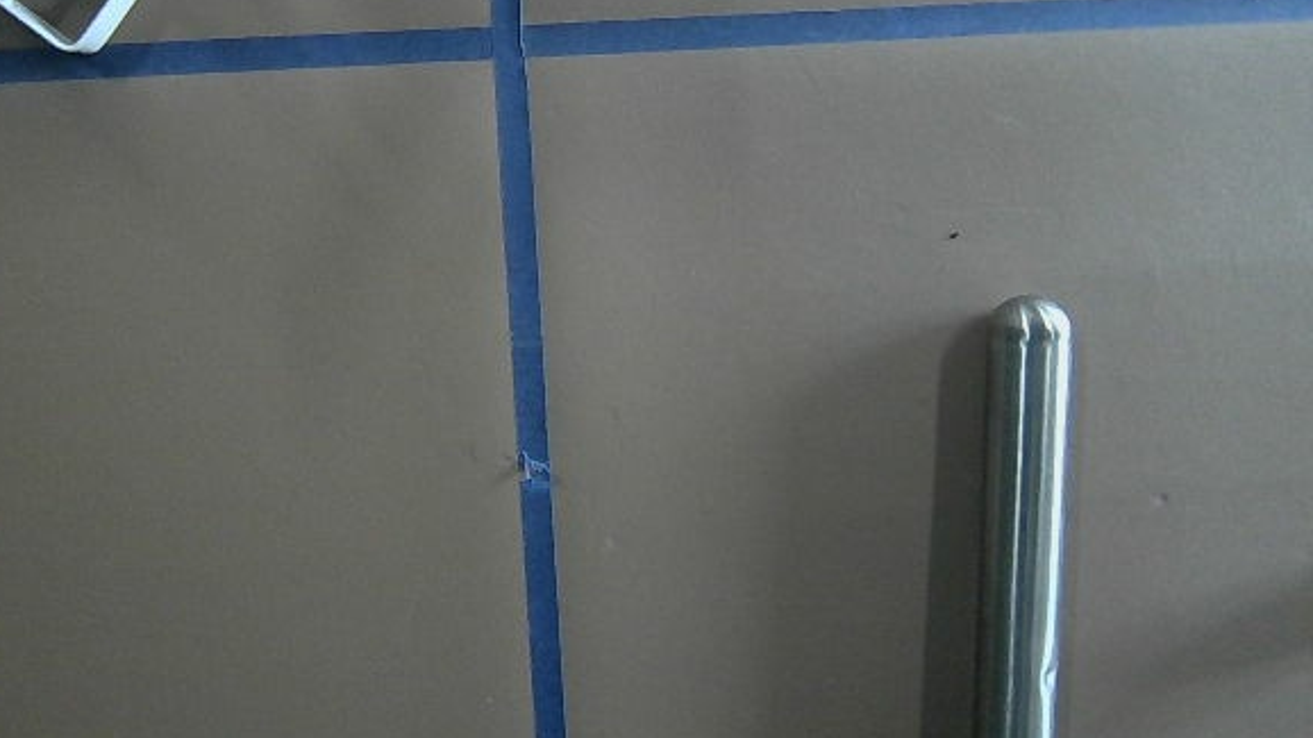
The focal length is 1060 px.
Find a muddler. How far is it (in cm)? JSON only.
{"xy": [1005, 557], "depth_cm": 33.2}
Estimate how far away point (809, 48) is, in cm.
32.4
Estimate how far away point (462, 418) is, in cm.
32.9
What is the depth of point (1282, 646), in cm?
35.7
